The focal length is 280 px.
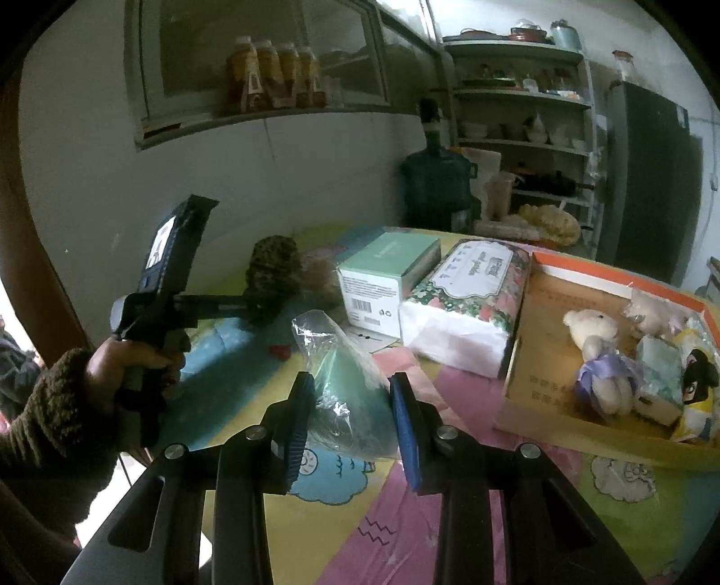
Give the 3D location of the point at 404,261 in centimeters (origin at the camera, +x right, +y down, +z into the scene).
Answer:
(4.2, -3.9, 22.7)

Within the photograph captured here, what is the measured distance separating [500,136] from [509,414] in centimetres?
209.5

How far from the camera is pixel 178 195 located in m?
0.34

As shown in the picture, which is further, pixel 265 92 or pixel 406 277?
pixel 265 92

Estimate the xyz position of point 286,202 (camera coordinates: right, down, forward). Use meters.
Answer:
(-0.140, -0.219, 0.536)

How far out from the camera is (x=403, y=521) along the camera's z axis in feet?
0.40

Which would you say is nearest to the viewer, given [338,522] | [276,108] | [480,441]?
[338,522]

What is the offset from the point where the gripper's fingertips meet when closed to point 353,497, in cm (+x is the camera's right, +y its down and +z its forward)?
(-0.1, 7.8, 1.1)

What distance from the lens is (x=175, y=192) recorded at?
1.092 feet

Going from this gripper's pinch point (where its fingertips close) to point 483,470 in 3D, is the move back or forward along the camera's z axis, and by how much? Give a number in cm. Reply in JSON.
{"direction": "back", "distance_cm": 7.3}

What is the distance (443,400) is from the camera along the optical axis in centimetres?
17.1

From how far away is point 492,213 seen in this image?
1226 millimetres

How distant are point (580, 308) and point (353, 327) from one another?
24.8 cm

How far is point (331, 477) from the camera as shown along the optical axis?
0.15 m

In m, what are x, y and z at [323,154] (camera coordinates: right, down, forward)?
(-0.074, -0.369, 0.594)

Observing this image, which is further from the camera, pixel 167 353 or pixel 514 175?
pixel 514 175

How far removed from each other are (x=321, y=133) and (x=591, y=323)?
25.69 inches

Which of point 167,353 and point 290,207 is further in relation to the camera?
point 290,207

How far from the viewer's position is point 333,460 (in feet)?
0.54

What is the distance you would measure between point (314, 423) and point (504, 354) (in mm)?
139

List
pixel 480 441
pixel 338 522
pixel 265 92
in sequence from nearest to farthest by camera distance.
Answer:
1. pixel 338 522
2. pixel 480 441
3. pixel 265 92

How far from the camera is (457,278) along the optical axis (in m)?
0.21

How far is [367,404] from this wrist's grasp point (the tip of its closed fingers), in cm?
2.6

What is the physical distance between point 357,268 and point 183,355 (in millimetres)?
173

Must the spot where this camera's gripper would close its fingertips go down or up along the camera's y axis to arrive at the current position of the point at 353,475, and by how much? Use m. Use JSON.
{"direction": "down", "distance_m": 0.069}

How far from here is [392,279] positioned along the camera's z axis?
0.697ft

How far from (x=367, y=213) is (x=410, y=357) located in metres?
0.69
